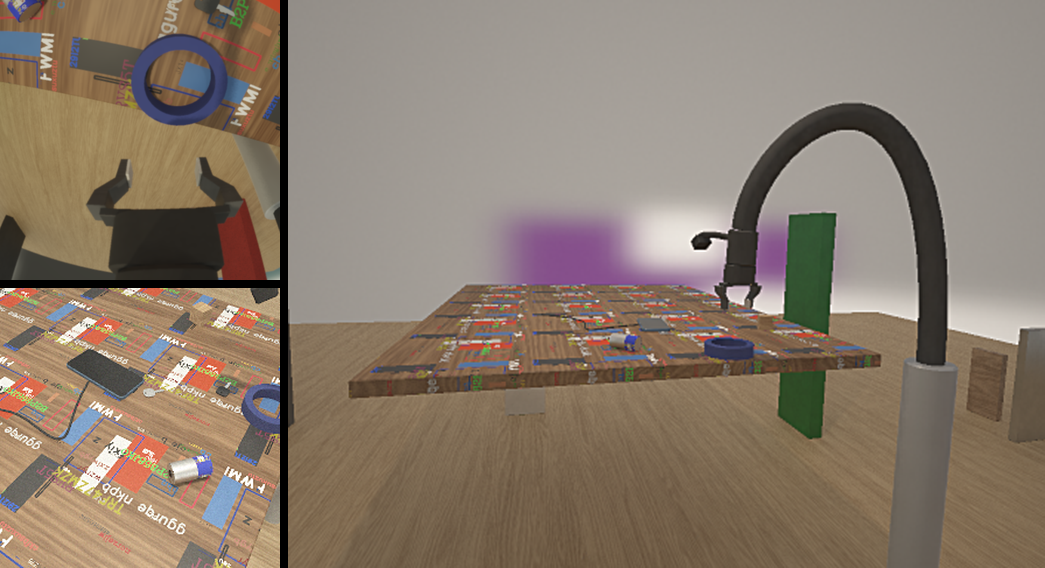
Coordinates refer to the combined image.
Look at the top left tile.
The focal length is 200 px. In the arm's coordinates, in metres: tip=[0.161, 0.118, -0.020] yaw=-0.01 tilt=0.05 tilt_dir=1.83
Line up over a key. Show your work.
Key: pixel (210, 3)
Going straight down, the gripper lands at: (163, 116)
Offset right in the image ≈ 0.049 m
Offset up in the image ≈ 0.125 m
Image right, in the arm's axes = (cos(yaw), sin(yaw)) = (cos(-0.01), sin(-0.01)) = (1.000, -0.010)
Image up, in the arm's axes = (-sin(yaw), cos(yaw)) = (0.010, 1.000)
Move = offset right · image right + offset up · image up = 0.049 · (1.000, -0.010) + 0.125 · (0.010, 1.000) = (0.050, 0.125) m
Goal = tip + move = (0.161, 0.118) + (0.050, 0.125) = (0.211, 0.243) m
Distance to move = √(0.050² + 0.125²) = 0.135 m
Lined up before moving (within 0.02 m)? 0.135 ≥ 0.02, so no
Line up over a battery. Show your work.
Battery: pixel (19, 1)
Going straight down, the gripper lands at: (163, 116)
Offset right in the image ≈ -0.145 m
Offset up in the image ≈ 0.153 m
Image right, in the arm's axes = (cos(yaw), sin(yaw)) = (cos(-0.01), sin(-0.01)) = (1.000, -0.010)
Image up, in the arm's axes = (-sin(yaw), cos(yaw)) = (0.010, 1.000)
Move = offset right · image right + offset up · image up = -0.145 · (1.000, -0.010) + 0.153 · (0.010, 1.000) = (-0.143, 0.154) m
Goal = tip + move = (0.161, 0.118) + (-0.143, 0.154) = (0.018, 0.272) m
Distance to move = √((-0.143)² + 0.154²) = 0.210 m
Lined up before moving (within 0.02 m)? 0.210 ≥ 0.02, so no
